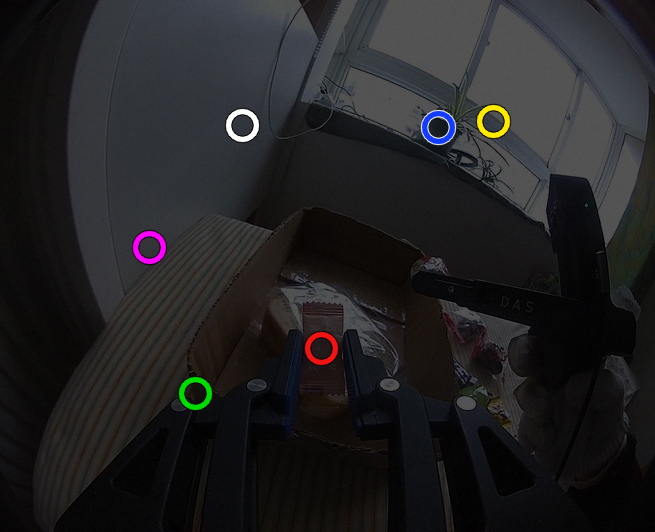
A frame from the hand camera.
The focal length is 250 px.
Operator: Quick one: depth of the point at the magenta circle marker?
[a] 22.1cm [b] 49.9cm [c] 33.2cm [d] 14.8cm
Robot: a
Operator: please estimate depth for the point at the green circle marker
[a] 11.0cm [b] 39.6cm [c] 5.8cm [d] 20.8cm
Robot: a
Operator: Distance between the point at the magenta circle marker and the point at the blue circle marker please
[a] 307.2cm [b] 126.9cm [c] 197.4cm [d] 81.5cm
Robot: d
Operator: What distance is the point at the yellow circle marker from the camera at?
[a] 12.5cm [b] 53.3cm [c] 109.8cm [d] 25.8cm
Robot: c
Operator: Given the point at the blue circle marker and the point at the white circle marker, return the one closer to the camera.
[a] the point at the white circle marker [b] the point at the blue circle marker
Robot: a
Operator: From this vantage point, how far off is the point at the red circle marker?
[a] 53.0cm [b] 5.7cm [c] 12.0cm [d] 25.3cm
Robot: c
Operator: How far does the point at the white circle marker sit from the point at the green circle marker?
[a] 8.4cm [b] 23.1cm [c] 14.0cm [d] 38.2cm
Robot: d
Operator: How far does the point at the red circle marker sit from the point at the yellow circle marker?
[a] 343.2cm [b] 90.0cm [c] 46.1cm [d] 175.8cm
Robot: d
